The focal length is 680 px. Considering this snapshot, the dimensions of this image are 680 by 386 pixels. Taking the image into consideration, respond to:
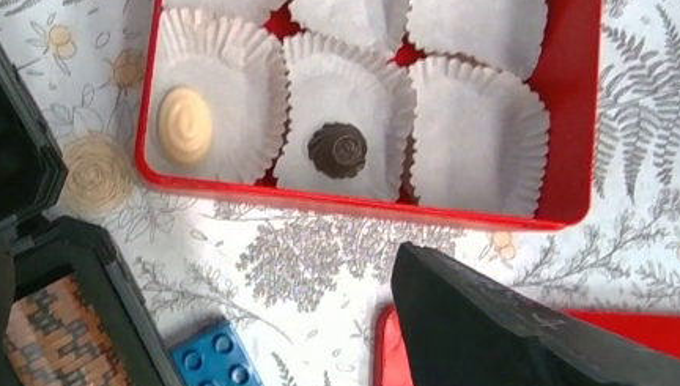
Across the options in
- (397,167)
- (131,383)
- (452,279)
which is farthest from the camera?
(397,167)

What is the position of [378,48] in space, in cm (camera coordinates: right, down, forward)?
(1.8, -7.3, 34.8)

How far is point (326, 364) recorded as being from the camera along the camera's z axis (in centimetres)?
34.5

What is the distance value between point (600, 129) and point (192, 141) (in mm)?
224

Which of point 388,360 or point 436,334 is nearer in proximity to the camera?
point 436,334

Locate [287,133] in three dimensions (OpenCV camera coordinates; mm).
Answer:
(-26, -28, 317)

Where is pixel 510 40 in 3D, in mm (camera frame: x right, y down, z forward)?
(87, -80, 374)

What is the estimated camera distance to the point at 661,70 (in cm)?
41.0

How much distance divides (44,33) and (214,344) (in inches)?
6.81

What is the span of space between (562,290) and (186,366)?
0.20 meters

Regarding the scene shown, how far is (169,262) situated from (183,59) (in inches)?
3.99

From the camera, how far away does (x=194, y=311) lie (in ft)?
1.08

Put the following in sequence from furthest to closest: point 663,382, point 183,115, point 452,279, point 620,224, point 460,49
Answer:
point 620,224
point 460,49
point 183,115
point 452,279
point 663,382

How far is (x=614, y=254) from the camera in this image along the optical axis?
1.292ft

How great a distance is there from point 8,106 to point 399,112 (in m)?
0.19

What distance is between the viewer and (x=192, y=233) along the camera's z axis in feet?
1.08

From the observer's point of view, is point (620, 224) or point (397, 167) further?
point (620, 224)

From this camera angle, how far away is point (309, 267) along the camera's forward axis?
0.35 metres

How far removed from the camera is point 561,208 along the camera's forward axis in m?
0.34

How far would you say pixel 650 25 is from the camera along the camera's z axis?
16.13 inches

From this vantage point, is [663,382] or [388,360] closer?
[663,382]

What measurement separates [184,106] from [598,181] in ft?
0.74

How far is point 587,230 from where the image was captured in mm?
391
